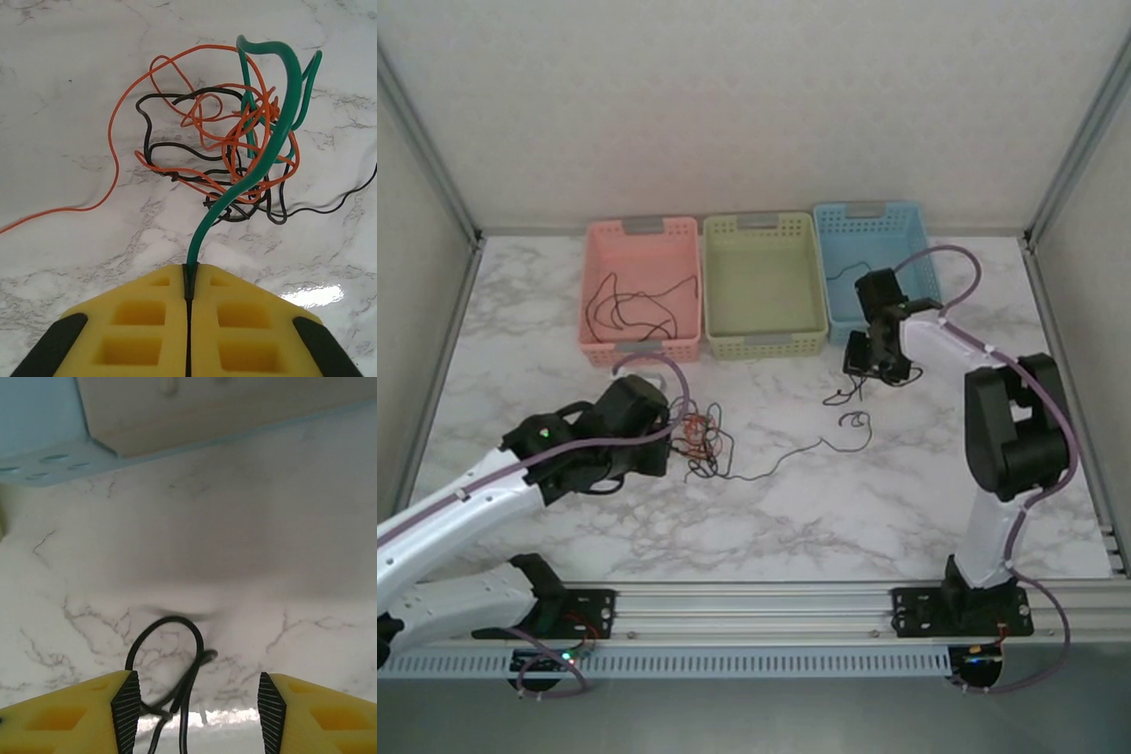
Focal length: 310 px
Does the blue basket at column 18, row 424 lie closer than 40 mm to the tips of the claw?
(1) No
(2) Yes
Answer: 1
